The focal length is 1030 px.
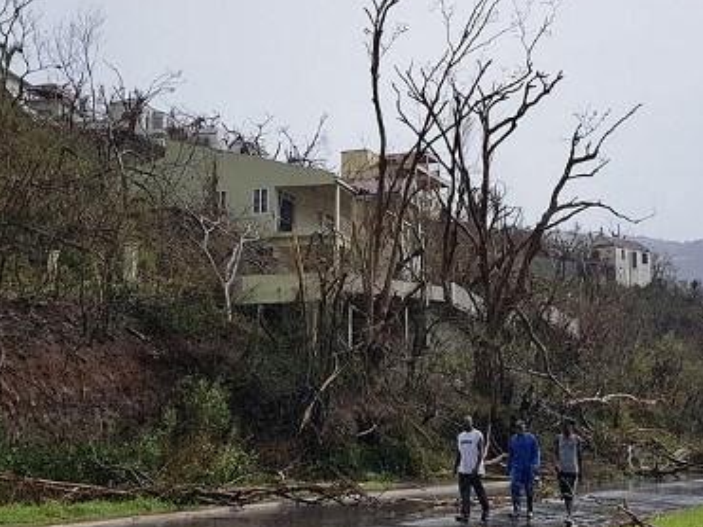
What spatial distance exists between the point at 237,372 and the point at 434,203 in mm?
18945

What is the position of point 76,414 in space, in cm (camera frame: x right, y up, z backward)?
(-606, -336, -2328)

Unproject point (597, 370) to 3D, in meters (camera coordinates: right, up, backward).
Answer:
(9.99, -4.34, -40.83)

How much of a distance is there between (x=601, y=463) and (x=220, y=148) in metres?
25.0

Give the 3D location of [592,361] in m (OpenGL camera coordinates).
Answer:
(9.81, -3.97, -41.05)

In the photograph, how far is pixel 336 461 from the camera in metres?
26.5

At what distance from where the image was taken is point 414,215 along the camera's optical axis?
128 ft

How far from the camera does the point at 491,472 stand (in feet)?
103

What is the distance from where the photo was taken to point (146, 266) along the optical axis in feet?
96.7

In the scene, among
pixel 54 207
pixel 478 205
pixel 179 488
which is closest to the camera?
pixel 179 488

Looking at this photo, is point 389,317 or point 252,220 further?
point 252,220

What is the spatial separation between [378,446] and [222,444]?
6.17 metres

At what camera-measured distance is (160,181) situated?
123ft

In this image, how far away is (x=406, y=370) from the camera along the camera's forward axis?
31.4 m

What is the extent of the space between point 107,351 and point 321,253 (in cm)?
788

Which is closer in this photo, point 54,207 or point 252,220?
point 54,207

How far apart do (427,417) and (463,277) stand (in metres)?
11.4

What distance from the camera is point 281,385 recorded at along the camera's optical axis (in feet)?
88.6

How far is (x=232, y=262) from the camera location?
30.4 m

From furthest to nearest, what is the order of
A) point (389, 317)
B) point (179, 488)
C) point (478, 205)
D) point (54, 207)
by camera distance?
point (478, 205), point (389, 317), point (54, 207), point (179, 488)

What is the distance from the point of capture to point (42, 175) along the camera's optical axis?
27045 mm

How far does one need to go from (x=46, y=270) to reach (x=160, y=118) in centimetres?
3199

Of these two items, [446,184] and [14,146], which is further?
[446,184]
